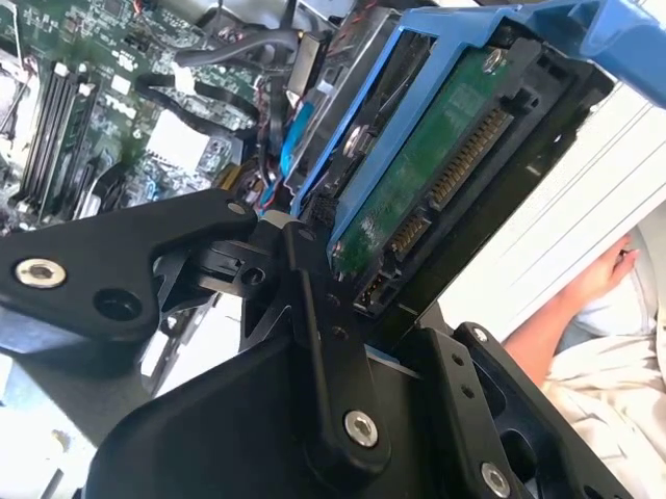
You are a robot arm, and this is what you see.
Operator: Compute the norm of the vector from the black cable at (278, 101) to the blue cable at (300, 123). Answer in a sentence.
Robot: My estimate is 3.1 centimeters.
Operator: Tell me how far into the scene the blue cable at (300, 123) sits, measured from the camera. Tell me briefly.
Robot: Approximately 27.9 centimeters.
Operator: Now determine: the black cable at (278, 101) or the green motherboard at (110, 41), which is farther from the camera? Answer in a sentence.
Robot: The green motherboard lies farther out.
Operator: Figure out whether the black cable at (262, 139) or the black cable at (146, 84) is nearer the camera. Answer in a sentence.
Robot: It looks like the black cable at (146, 84) is nearer.
